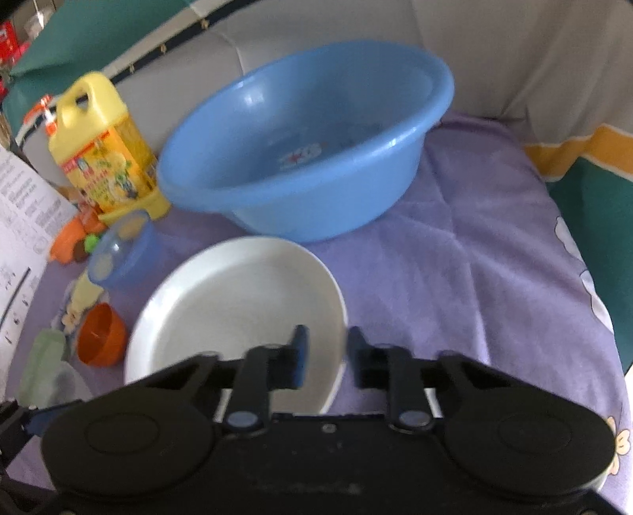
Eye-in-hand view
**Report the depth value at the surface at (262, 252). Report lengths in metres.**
0.200 metres

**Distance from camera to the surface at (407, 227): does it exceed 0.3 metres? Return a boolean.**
false

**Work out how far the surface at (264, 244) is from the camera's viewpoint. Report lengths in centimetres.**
19.8 centimetres

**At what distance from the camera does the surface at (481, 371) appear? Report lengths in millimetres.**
71 millimetres

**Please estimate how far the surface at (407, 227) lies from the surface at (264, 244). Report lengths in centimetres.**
10.3 centimetres

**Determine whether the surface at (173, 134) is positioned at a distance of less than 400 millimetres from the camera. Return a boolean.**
true

